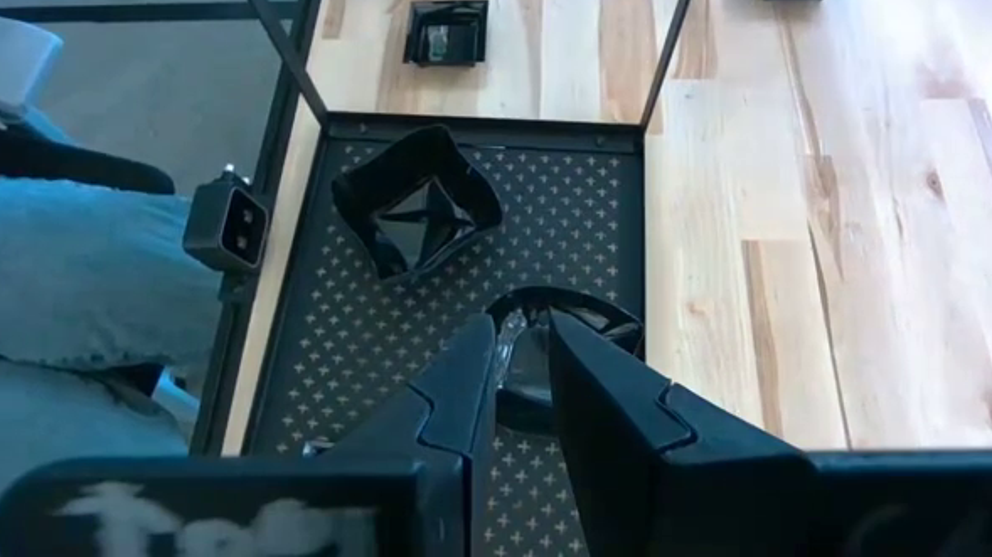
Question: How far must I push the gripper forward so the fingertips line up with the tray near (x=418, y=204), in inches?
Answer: 10.4 in

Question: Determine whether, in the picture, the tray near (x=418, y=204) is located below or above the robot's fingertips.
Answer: above

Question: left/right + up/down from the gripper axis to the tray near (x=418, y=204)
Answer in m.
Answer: 0.054 m left, 0.045 m down

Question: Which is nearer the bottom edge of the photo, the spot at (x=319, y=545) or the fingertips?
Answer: the spot at (x=319, y=545)

